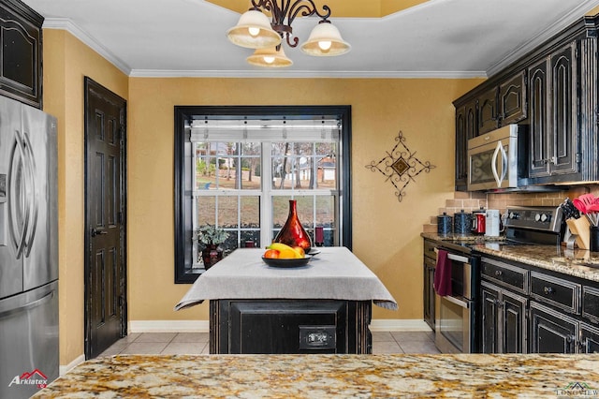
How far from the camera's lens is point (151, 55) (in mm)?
4168

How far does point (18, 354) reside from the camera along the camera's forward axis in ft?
8.86

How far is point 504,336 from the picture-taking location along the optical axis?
9.78 ft

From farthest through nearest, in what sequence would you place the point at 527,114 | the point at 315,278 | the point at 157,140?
the point at 157,140 > the point at 527,114 > the point at 315,278

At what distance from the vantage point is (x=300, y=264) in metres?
2.33

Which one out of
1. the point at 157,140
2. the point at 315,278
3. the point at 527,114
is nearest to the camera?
the point at 315,278

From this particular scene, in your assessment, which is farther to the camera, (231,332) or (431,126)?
(431,126)

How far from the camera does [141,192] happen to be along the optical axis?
4652 millimetres

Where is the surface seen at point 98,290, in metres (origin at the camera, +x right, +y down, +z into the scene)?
(-1.65, 0.75, 3.93)

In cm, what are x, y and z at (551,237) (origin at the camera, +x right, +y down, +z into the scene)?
(177, 27, 337)

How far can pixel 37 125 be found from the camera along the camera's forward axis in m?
2.92

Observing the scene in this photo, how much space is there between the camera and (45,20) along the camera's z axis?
131 inches

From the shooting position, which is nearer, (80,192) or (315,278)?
(315,278)

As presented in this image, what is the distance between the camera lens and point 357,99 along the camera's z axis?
4.70m

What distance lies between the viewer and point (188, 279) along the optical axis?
465cm

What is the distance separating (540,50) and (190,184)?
10.8 feet

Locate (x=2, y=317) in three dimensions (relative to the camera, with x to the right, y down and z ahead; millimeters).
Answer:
(-1591, 629, 2566)

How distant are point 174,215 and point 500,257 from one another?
9.79 ft

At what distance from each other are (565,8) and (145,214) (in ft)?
12.6

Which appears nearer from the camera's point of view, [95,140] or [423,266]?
[95,140]

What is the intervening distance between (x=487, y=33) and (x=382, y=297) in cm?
248

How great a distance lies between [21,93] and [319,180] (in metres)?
2.79

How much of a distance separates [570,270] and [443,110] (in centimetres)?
271
